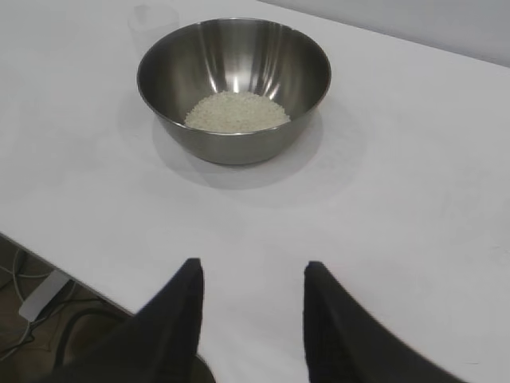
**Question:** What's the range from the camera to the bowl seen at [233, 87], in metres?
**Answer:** ~0.442 m

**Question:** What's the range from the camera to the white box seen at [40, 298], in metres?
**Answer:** ~0.798 m

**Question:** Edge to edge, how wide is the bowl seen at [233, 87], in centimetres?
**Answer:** ~16.1 cm

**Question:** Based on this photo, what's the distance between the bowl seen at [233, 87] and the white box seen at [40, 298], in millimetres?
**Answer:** ~623 mm

